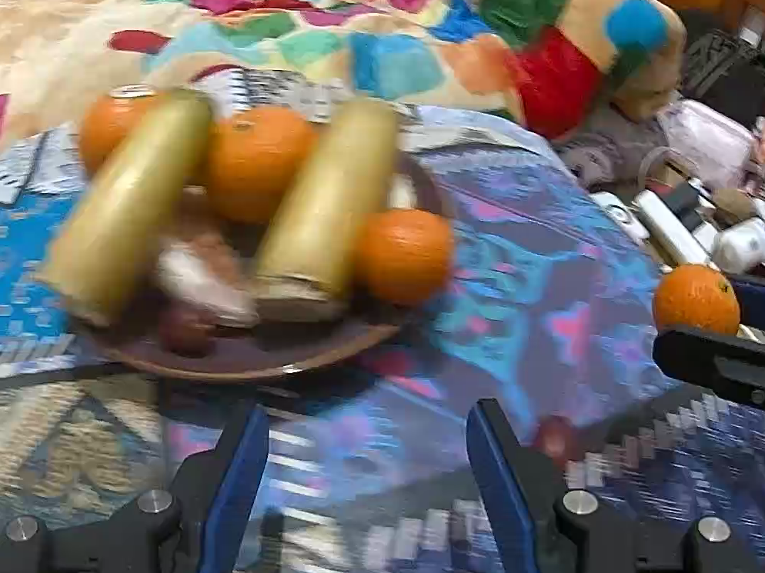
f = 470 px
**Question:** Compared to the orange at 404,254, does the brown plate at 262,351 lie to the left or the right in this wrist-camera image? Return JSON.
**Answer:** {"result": "left"}

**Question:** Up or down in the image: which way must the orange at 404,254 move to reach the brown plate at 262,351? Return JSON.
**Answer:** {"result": "down"}

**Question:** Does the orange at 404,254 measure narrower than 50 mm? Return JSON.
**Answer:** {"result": true}

